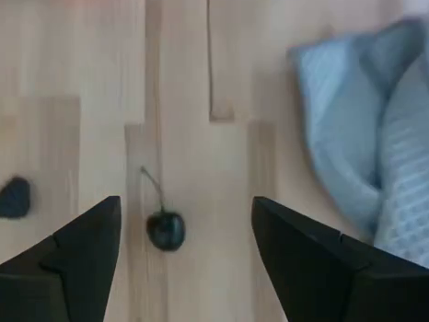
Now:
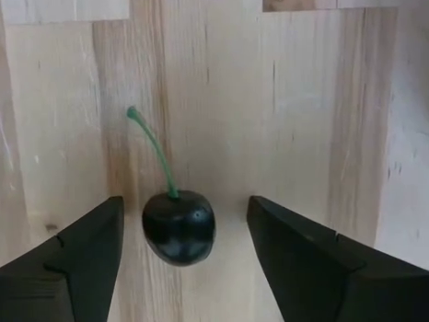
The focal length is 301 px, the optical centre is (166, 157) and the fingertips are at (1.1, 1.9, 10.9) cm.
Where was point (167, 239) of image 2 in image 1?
[159, 233]
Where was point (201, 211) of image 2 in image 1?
[179, 220]
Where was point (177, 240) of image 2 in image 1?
[165, 233]
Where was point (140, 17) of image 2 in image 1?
[149, 123]
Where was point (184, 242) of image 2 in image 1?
[168, 234]
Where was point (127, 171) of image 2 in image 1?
[138, 203]
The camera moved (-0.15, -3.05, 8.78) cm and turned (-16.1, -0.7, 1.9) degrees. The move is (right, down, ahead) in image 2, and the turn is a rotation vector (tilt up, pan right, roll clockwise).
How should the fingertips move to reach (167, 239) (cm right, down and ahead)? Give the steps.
Same point in image 1: (159, 233)
Lens distortion: small
Without the rotation = (159, 233) rotated by (16.1, 0.7, -1.9) degrees = (164, 147)
Parallax in y = 147 - 239 = -92 px
Pixels from centre = 147 - 157 = -10 px
Depth = (focal length × move down - pixels from centre × move ahead) / parallax = (301 × (-3.05) - (-10) × 8.78) / (-92) = (-918.05 - (-87.8)) / (-92) = -830.25 / (-92) = 9.0 cm
Right of the camera = (x - centre x) × depth / focal length = (167 - 166) × 9.0 / 301 = 0.0 cm
Down from the camera = (y - centre y) × depth / focal length = (239 - 157) × 9.0 / 301 = 2.5 cm
Offset = (right, down, depth) - fingertips = (0.0, 2.5, 9.0) - (1.1, 1.9, 10.9) = (-1.1, 0.6, -1.9) cm
Between the fingers? yes
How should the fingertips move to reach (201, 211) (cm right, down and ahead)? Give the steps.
Same point in image 1: (179, 220)
Lens distortion: small
Without the rotation = (179, 220) rotated by (16.1, 0.7, -1.9) degrees = (183, 134)
Parallax in y = 134 - 211 = -77 px
Pixels from centre = 134 - 157 = -23 px
Depth = (focal length × move down - pixels from centre × move ahead) / parallax = (301 × (-3.05) - (-23) × 8.78) / (-77) = (-918.05 - (-201.94)) / (-77) = -716.11 / (-77) = 9.3 cm
Right of the camera = (x - centre x) × depth / focal length = (201 - 166) × 9.3 / 301 = 1.1 cm
Down from the camera = (y - centre y) × depth / focal length = (211 - 157) × 9.3 / 301 = 1.7 cm
Offset = (right, down, depth) - fingertips = (1.1, 1.7, 9.3) - (1.1, 1.9, 10.9) = (0.0, -0.2, -1.6) cm
Between the fingers? yes
